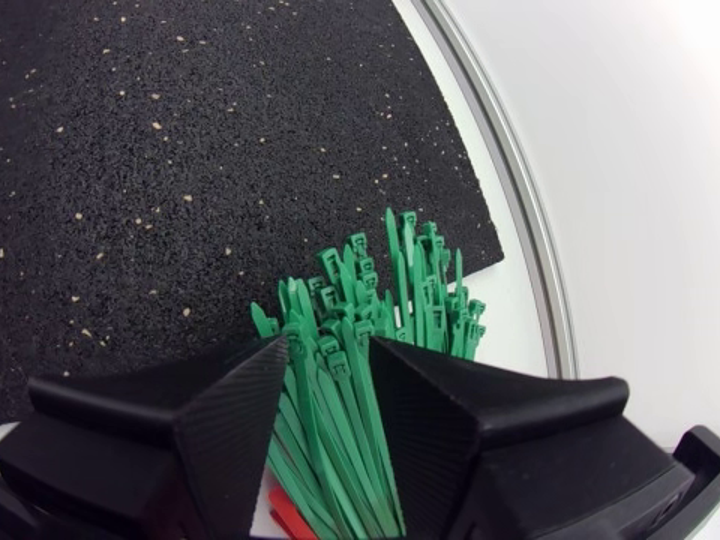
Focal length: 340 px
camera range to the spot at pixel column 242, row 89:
22.7 centimeters
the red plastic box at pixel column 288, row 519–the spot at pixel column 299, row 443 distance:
4.8 centimeters
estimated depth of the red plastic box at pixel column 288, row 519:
12.9 centimeters
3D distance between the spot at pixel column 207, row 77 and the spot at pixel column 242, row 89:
3.0 centimeters
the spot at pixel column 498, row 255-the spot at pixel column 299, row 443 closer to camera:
The spot at pixel column 299, row 443
